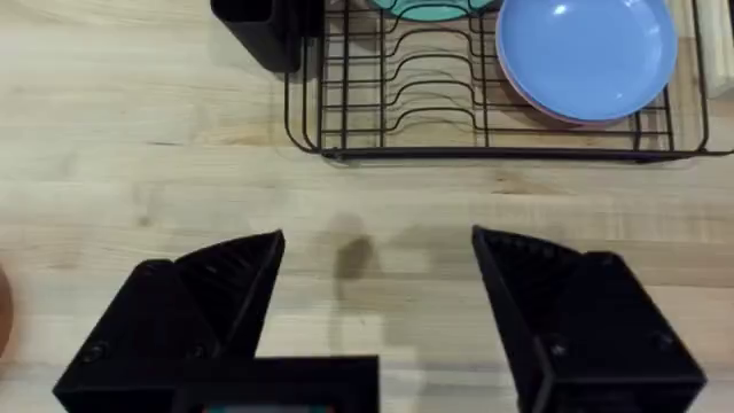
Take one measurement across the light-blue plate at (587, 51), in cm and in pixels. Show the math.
Real span ≈ 16.9 cm
Edges: (502, 60), (674, 60)
Span in pixels = 674 - 502 = 172 px
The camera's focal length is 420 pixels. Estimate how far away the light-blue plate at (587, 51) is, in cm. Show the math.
Distance = focal length × real span / span in pixels = 420 × 16.9 / 172 = 41.3 cm
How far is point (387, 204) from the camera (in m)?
0.442
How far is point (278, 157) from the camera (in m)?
0.450
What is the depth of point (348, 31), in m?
0.473
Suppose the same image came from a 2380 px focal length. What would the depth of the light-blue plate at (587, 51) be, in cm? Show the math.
Distance = focal length × real span / span in pixels = 2380 × 16.9 / 172 = 233.8 cm
